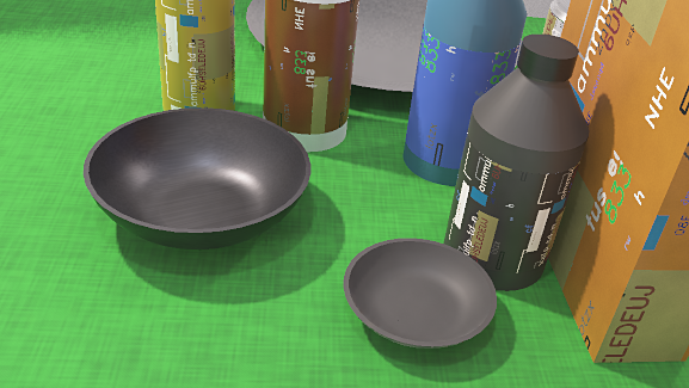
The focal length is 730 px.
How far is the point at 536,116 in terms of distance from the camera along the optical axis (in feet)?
1.241

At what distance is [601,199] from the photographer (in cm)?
39.2

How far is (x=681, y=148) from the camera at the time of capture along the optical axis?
1.036ft

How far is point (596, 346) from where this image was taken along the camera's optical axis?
39.3cm

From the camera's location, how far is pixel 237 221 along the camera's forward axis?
0.465 m

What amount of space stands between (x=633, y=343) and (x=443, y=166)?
183mm

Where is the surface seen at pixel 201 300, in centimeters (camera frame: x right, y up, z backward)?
(-7.9, -5.9, -41.3)

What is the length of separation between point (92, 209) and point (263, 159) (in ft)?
0.363

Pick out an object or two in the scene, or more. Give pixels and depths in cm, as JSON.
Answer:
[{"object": "can", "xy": [195, 16], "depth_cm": 49.9}, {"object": "bowl", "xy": [419, 293], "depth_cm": 42.5}, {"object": "bottle", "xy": [520, 165], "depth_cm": 38.6}]

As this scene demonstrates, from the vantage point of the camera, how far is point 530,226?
40.9 centimetres

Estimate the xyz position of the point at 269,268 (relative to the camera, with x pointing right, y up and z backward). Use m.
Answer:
(-0.044, -0.044, -0.439)

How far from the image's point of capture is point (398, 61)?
0.668 metres

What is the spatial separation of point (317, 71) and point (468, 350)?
0.218 meters

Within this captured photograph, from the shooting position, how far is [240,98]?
23.47 inches
